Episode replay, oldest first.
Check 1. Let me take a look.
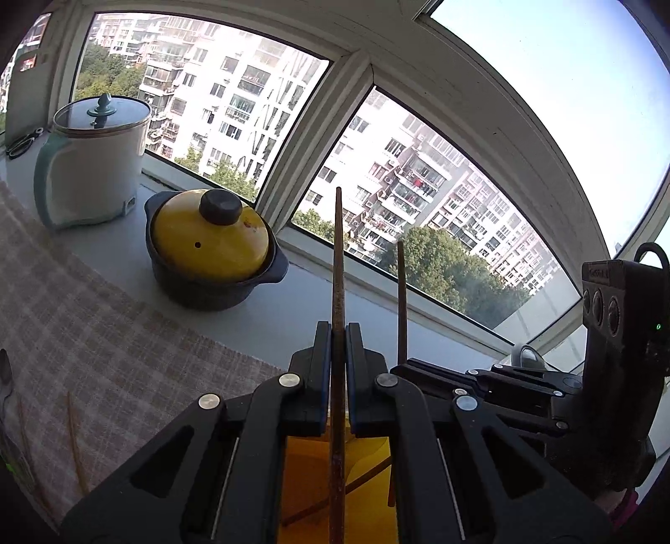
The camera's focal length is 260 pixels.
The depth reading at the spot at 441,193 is 41.0 cm.
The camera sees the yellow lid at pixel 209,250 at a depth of 24.1 cm.
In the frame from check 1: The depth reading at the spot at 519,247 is 45.9 cm.
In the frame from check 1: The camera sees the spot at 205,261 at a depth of 23.6 cm.
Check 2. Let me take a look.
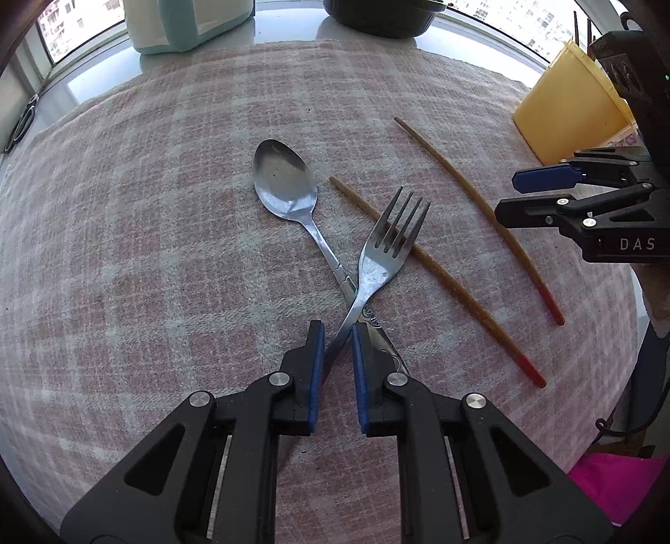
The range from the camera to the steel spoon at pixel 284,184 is 14.3 cm.
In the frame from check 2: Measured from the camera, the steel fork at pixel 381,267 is 14.1 cm away.
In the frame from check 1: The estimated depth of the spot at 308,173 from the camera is 37.7 cm.
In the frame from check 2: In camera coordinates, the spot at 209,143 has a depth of 14.5 cm.
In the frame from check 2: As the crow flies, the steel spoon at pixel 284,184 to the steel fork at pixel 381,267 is 7.3 cm.
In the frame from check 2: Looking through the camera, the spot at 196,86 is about 15.9 cm away.
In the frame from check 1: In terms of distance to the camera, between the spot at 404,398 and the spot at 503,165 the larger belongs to the spot at 503,165.
